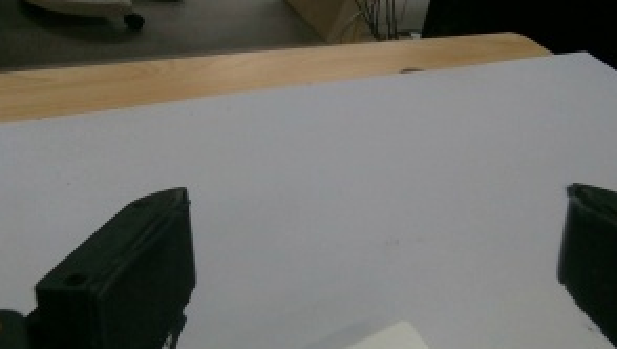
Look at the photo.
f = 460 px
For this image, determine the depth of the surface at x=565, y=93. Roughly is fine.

46 centimeters.

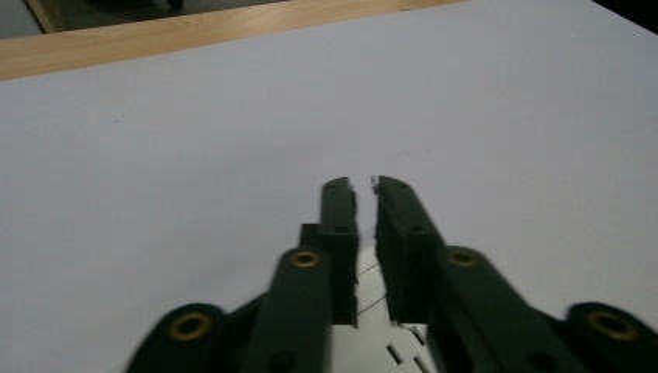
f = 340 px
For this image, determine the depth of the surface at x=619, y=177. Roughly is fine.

24 centimeters.

